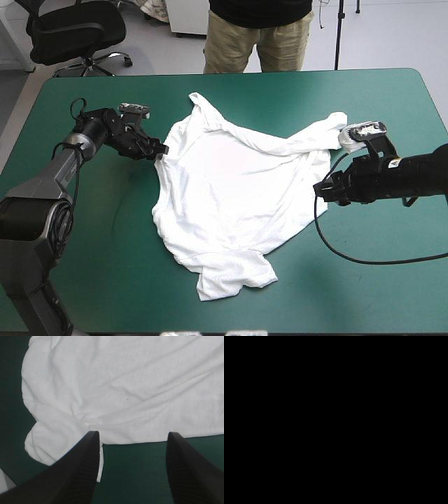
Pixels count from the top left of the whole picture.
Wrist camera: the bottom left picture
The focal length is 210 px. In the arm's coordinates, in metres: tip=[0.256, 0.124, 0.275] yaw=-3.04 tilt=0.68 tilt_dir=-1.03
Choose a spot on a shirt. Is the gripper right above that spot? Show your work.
Shirt: pixel (144, 375)
Going straight down, the gripper lands at: (175, 445)
Gap right in the image: about -0.046 m
Gap up in the image: about 0.110 m
Image right, in the arm's axes = (cos(yaw), sin(yaw)) = (cos(-3.04), sin(-3.04)) = (-0.995, -0.101)
Image up, in the arm's axes = (-sin(yaw), cos(yaw)) = (0.101, -0.995)
Move = gap right * image right + gap up * image up = -0.046 * (-0.995, -0.101) + 0.110 * (0.101, -0.995) = (0.057, -0.105) m
Goal = tip + move = (0.256, 0.124) + (0.057, -0.105) = (0.313, 0.019) m
Length of the move = sqrt(0.057^2 + (-0.105)^2) = 0.119 m
Lined up (within 0.02 m)? 0.119 >= 0.02, so no
